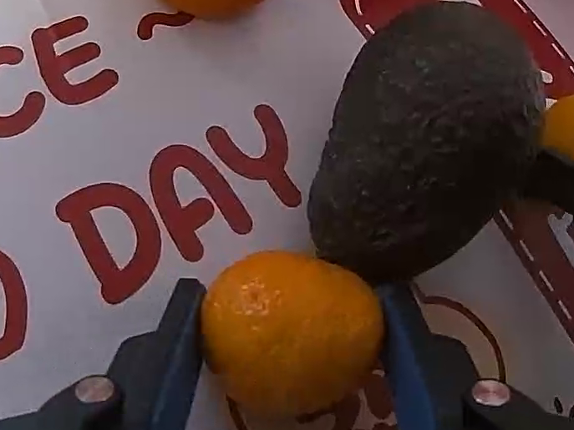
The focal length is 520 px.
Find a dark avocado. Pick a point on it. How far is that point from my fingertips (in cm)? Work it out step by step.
Where the fingertips would meet: pixel (283, 300), depth ~ 13.1 cm
Dark avocado: pixel (438, 113), depth ~ 11.2 cm
Ahead = object depth - fingertip depth = 11.2 - 13.1 = -1.9 cm
Right of the fingertips ~ 3.5 cm
Down from the fingertips ~ -4.7 cm
Total distance = sqrt(ahead**2 + right**2 + down**2) = sqrt((-1.9)**2 + 3.5**2 + (-4.7)**2) = 6.2 cm
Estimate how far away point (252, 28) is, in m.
0.17
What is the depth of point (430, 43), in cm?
11.7
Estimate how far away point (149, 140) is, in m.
0.14
